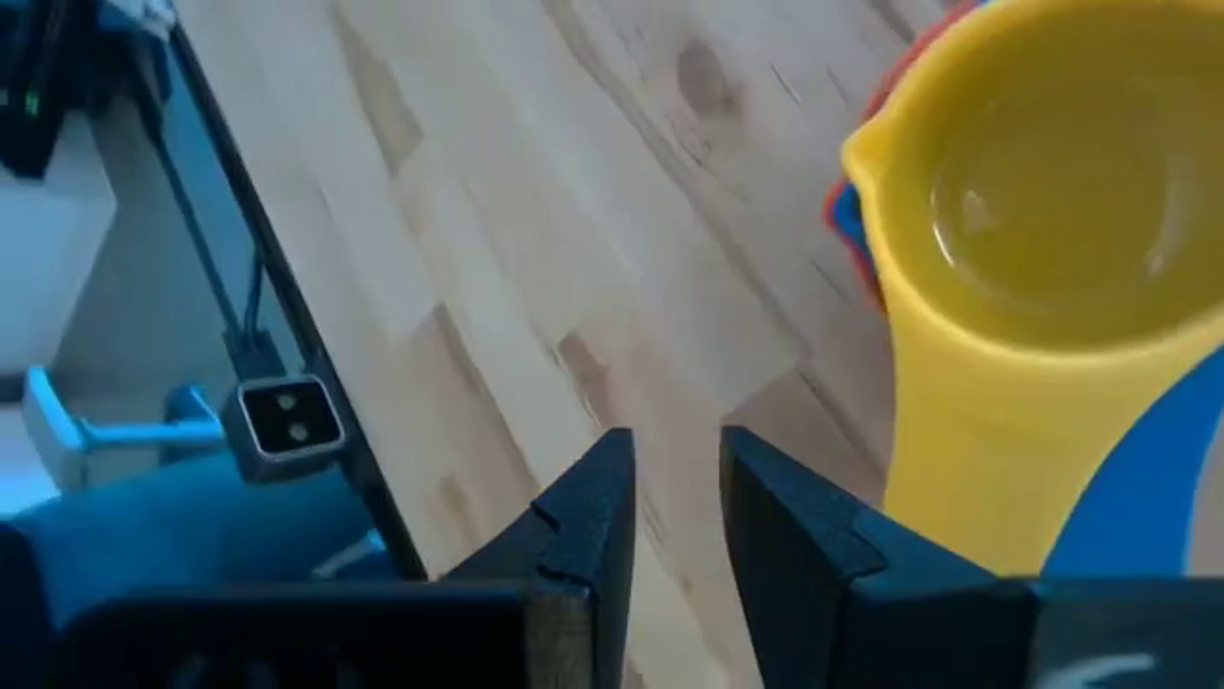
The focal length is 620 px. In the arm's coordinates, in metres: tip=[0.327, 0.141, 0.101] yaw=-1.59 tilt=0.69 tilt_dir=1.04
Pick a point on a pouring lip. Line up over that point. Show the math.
Pouring lip: pixel (869, 150)
Going straight down, the gripper lands at: (857, 394)
Error right in the picture ≈ 0.020 m
Error up in the picture ≈ 0.059 m
Picture right, in the arm's axes = (cos(yaw), sin(yaw)) = (cos(-1.59), sin(-1.59)) = (-0.019, -1.000)
Picture up, in the arm's axes = (-sin(yaw), cos(yaw)) = (1.000, -0.019)
Move = error right · picture right + error up · picture up = 0.020 · (-0.019, -1.000) + 0.059 · (1.000, -0.019) = (0.059, -0.021) m
New position = tip + move = (0.327, 0.141) + (0.059, -0.021) = (0.386, 0.120) m
Length of the move = √(0.059² + (-0.021)²) = 0.063 m
Lined up already (within 0.02 m)? 0.063 ≥ 0.02, so no
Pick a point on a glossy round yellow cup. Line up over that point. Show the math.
Glossy round yellow cup: pixel (1035, 161)
Going straight down, the gripper lands at: (857, 394)
Error right in the picture ≈ 0.048 m
Error up in the picture ≈ 0.059 m
Picture right, in the arm's axes = (cos(yaw), sin(yaw)) = (cos(-1.59), sin(-1.59)) = (-0.019, -1.000)
Picture up, in the arm's axes = (-sin(yaw), cos(yaw)) = (1.000, -0.019)
Move = error right · picture right + error up · picture up = 0.048 · (-0.019, -1.000) + 0.059 · (1.000, -0.019) = (0.058, -0.049) m
New position = tip + move = (0.327, 0.141) + (0.058, -0.049) = (0.385, 0.092) m
Length of the move = √(0.058² + (-0.049)²) = 0.076 m
Lined up already (within 0.02 m)? 0.076 ≥ 0.02, so no
